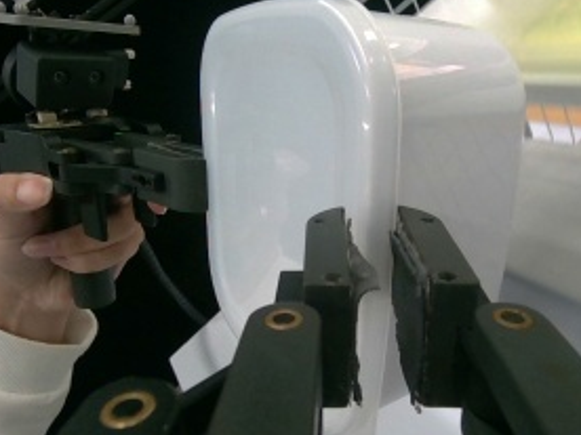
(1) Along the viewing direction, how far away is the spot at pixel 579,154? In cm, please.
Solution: About 42.5 centimetres.
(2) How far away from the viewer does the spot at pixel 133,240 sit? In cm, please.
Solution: About 29.3 centimetres.
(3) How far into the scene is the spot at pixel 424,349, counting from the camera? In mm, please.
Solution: About 73 millimetres.
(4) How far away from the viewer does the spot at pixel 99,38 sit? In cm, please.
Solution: About 25.3 centimetres.
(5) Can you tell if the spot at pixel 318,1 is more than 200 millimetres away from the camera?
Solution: No.
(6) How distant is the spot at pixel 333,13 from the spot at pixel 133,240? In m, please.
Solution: About 0.231 metres.
